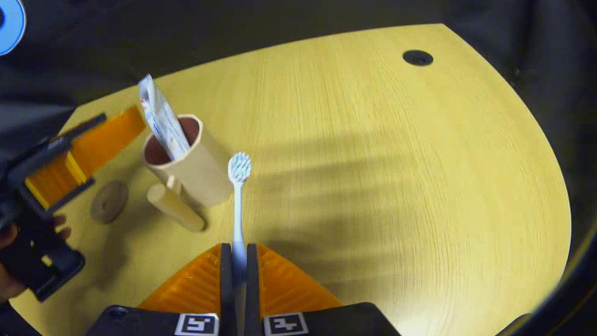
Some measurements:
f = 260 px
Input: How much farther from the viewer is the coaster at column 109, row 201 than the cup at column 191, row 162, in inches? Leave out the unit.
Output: 4.5
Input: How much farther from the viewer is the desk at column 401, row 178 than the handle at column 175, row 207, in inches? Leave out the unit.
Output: 2.4
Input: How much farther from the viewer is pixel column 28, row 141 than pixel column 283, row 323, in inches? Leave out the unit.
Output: 18.1
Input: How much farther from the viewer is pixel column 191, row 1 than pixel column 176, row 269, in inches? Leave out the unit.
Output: 2.5
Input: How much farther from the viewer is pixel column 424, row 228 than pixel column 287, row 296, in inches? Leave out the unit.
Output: 5.9
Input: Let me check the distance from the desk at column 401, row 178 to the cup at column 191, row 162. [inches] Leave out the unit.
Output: 9.1
